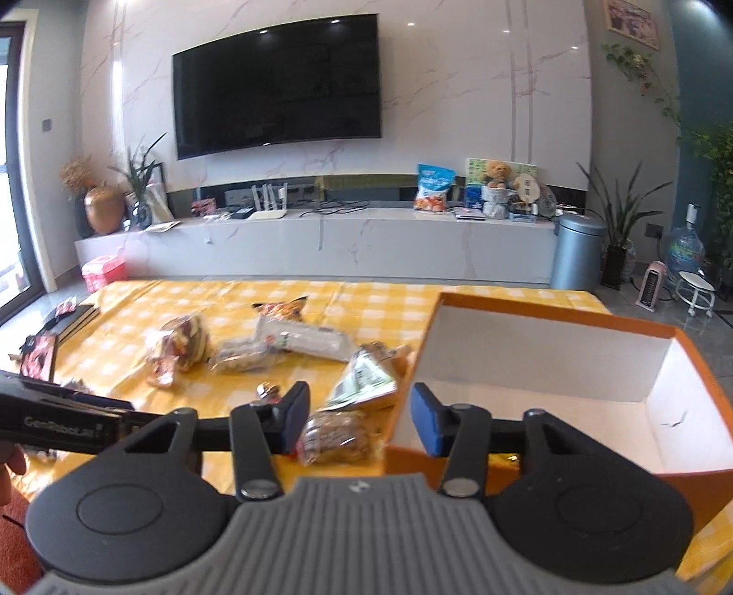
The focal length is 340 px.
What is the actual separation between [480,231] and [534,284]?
1.315 ft

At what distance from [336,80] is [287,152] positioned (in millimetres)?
485

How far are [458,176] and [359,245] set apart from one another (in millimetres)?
634

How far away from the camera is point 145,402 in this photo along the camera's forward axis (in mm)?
353

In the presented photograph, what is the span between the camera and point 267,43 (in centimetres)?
130.9

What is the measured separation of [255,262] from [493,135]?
4.582ft

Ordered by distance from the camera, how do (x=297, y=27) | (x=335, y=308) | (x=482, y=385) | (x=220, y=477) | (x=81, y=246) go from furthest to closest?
1. (x=81, y=246)
2. (x=297, y=27)
3. (x=335, y=308)
4. (x=482, y=385)
5. (x=220, y=477)

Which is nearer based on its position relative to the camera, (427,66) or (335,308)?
(335,308)

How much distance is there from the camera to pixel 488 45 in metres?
1.273

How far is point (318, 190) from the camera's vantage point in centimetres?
176.0

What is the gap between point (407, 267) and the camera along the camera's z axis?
163.5cm

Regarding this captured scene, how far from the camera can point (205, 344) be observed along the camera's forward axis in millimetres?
425

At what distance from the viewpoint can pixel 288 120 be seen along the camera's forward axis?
1508mm

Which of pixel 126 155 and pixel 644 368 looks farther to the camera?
pixel 126 155

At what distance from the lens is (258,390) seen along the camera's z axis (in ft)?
1.153

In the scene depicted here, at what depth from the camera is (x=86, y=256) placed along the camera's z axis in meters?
1.858

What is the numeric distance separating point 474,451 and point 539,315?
0.946 ft

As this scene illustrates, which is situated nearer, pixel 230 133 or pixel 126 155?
pixel 230 133

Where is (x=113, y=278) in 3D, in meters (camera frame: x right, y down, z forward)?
(-1.522, -0.190, 1.686)

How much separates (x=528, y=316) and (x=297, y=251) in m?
1.456

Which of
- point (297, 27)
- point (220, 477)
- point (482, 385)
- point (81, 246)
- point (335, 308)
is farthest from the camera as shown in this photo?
point (81, 246)

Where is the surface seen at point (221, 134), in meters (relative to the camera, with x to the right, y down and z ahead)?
(-0.763, -0.944, 1.568)

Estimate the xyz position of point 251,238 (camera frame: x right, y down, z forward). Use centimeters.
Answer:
(-56.3, -36.0, 165.3)
